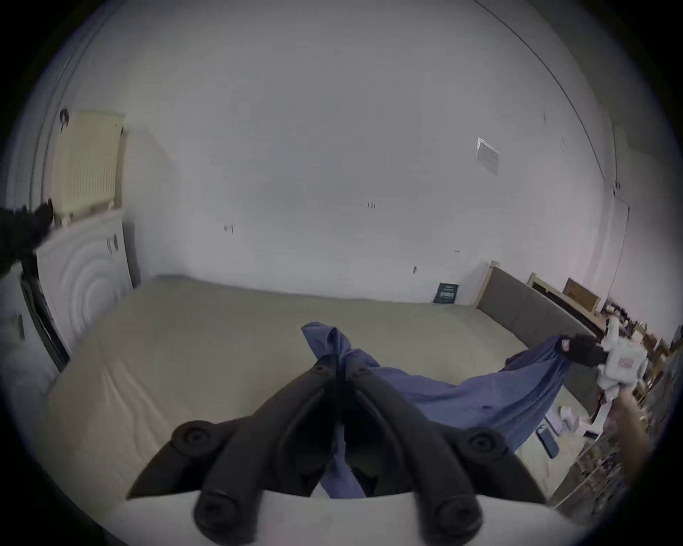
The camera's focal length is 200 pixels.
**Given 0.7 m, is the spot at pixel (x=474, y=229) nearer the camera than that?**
no

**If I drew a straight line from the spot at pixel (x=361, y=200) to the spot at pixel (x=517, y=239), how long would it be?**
My estimate is 130.9 cm.

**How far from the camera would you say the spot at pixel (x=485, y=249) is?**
The depth is 113.5 cm.

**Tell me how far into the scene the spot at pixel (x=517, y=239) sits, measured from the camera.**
About 116.9 cm.

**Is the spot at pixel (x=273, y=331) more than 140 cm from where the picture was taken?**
no

